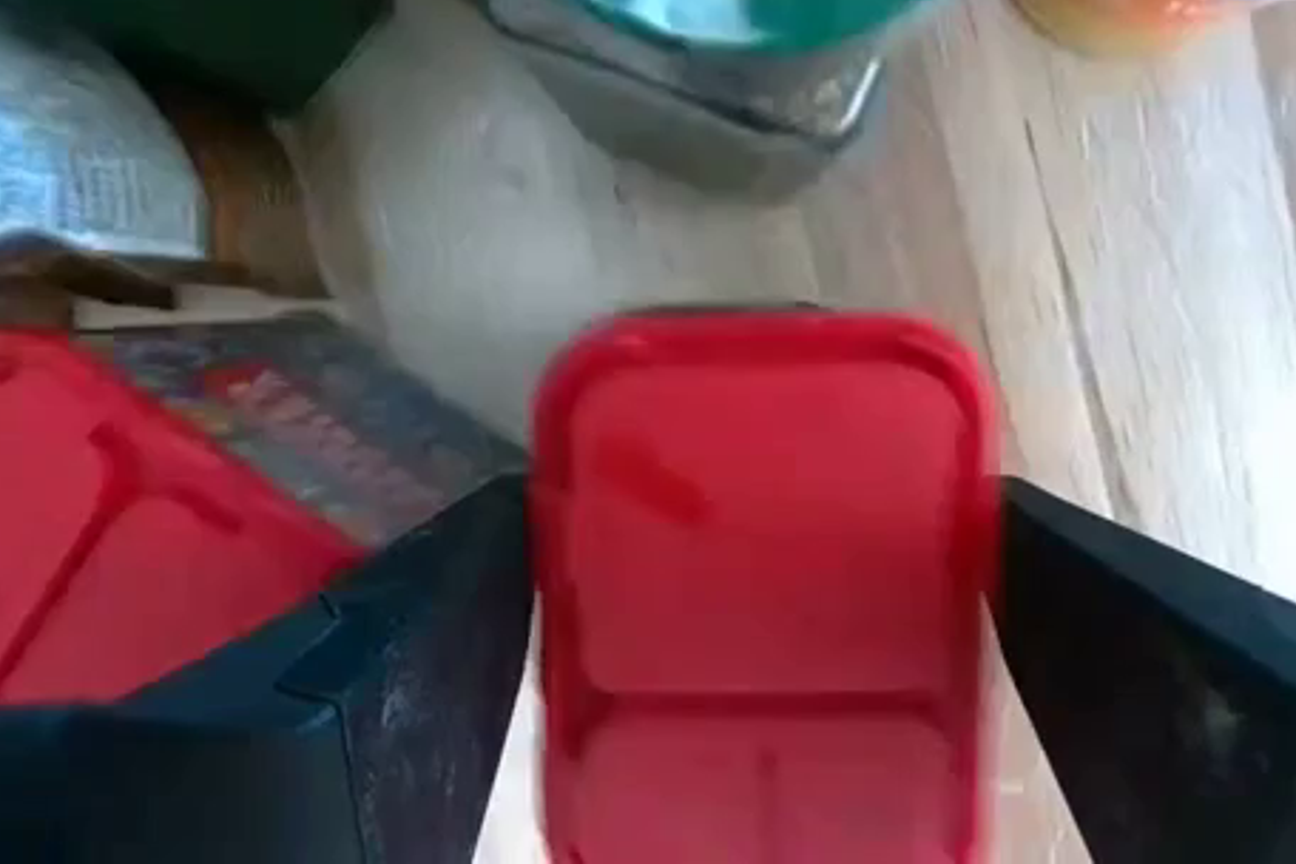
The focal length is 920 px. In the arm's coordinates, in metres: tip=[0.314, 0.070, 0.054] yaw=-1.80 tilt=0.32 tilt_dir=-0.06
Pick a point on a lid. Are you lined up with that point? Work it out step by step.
Lid: pixel (763, 456)
Spot straight below the gripper: (764, 513)
Gap right in the image ≈ 0.000 m
Gap up in the image ≈ 0.009 m
Image right, in the arm's axes = (cos(yaw), sin(yaw)) = (cos(-1.80), sin(-1.80)) = (-0.227, -0.974)
Image up, in the arm's axes = (-sin(yaw), cos(yaw)) = (0.974, -0.227)
Move = gap right × image right + gap up × image up = 0.000 × (-0.227, -0.974) + 0.009 × (0.974, -0.227) = (0.009, -0.002) m
Target = tip + move = (0.314, 0.070) + (0.009, -0.002) = (0.323, 0.068) m
Length of the move = √(0.009² + (-0.002)²) = 0.009 m
Lined up (within 0.02 m)? 0.009 < 0.02, so yes
